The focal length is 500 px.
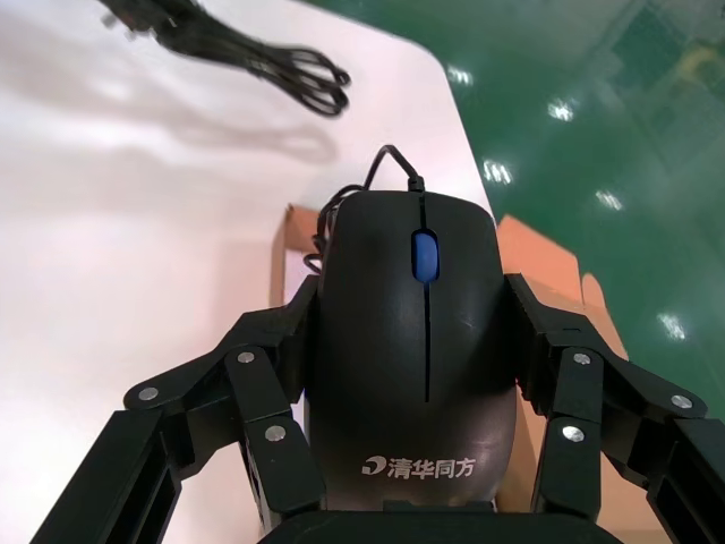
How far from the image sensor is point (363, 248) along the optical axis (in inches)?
5.48

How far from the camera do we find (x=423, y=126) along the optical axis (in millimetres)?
652

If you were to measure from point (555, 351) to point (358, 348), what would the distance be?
0.161 ft

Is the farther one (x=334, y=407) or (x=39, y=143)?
(x=39, y=143)

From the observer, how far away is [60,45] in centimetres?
45.7

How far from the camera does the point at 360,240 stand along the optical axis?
141 millimetres

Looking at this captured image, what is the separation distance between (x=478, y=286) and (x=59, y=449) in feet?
0.87

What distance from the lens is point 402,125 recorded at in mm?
633

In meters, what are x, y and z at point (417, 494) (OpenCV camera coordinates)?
(0.014, 0.058, 0.126)

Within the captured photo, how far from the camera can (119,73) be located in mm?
470

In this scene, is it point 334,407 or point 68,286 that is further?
point 68,286

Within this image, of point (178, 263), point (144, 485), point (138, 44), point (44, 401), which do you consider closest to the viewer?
point (144, 485)

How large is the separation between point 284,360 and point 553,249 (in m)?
0.42

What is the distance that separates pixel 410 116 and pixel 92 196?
0.41 m

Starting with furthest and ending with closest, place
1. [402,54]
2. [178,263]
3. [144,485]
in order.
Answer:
[402,54]
[178,263]
[144,485]

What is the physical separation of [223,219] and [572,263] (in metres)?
0.35

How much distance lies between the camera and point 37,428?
28.4cm

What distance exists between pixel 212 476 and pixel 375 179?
1.124ft

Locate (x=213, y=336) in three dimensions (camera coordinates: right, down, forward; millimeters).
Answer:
(-107, 46, 363)

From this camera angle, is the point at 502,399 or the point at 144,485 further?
the point at 502,399

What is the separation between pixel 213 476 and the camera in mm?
310

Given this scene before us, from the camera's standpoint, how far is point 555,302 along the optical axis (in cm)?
47.0

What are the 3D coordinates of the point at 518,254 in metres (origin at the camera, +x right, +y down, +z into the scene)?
(0.148, -0.017, 0.461)
